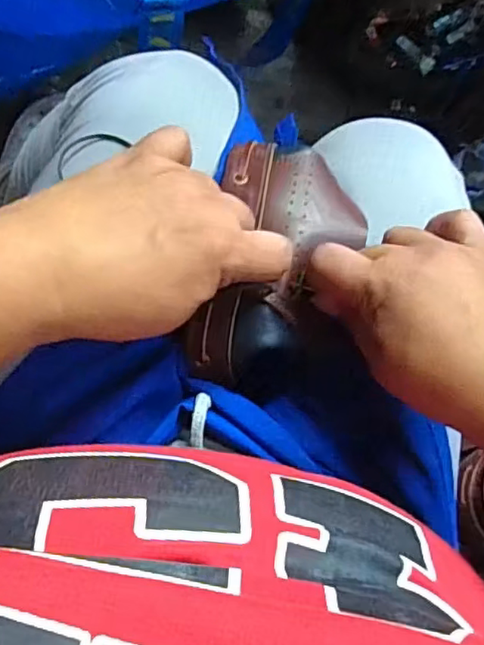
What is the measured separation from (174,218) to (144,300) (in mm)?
38

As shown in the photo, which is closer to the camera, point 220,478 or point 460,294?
point 220,478

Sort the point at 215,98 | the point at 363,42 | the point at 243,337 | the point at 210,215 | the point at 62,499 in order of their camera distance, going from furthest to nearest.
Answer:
the point at 363,42, the point at 215,98, the point at 243,337, the point at 210,215, the point at 62,499

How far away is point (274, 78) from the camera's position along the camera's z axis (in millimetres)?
801

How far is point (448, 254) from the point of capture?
0.929 feet

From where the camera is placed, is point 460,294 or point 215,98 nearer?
point 460,294

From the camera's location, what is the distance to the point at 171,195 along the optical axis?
25.7 cm

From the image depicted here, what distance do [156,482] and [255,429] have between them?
0.333 feet

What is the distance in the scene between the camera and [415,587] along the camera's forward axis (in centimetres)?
22.3

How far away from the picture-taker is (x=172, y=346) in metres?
0.32

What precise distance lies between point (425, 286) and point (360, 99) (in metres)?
0.62

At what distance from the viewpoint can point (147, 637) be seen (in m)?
0.15

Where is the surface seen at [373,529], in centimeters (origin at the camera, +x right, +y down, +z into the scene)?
(5.3, 8.3, 23.7)

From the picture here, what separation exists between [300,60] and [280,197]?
0.54 meters

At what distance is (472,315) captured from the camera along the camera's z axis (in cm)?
26.8

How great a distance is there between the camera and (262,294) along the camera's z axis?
313 millimetres

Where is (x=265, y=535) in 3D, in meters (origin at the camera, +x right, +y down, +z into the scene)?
(0.008, 0.078, 0.215)

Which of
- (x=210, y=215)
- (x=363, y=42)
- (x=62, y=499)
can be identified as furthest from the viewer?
(x=363, y=42)

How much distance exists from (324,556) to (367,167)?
10.56 inches

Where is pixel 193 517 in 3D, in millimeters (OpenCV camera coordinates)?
(-18, 72, 216)

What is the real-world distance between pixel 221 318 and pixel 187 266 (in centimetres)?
7.3

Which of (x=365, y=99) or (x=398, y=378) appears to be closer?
(x=398, y=378)

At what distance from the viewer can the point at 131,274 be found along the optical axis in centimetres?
24.2
